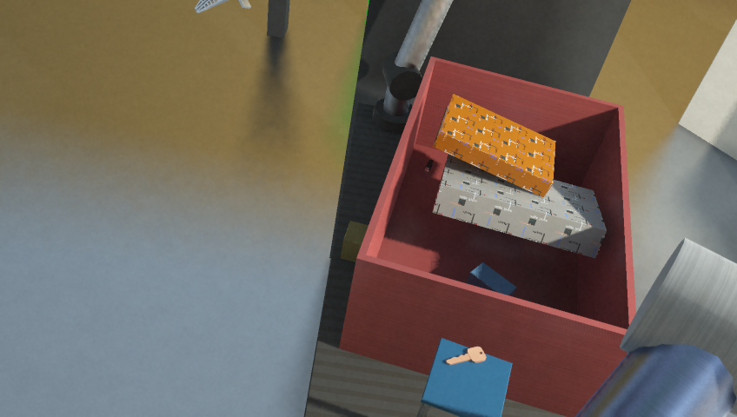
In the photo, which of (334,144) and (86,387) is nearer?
(86,387)

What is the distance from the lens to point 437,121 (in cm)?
148.4

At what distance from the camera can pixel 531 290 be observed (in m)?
1.26

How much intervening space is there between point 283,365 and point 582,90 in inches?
40.61

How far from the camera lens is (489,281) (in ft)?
3.88

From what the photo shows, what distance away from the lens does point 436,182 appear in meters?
1.45

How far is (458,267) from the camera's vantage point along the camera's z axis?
4.192 ft

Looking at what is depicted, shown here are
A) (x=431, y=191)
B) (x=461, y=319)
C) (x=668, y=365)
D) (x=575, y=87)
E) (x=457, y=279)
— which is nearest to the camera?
(x=668, y=365)

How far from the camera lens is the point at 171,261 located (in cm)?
200.8

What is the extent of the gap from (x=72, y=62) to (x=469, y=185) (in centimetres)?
205.6

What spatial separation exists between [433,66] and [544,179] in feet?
1.15

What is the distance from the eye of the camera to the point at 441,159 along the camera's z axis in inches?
59.43

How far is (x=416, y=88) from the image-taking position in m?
1.49

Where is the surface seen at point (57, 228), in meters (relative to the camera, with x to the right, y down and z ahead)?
(-0.930, 0.059, 2.037)

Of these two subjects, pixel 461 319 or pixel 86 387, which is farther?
pixel 86 387

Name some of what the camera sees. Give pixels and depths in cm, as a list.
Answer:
- box [521, 208]: 114.3 cm
- key [469, 356]: 85.2 cm
- book [497, 145]: 121.4 cm

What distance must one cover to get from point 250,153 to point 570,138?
1.30m

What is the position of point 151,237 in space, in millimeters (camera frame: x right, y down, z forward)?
(-657, 88, 2063)
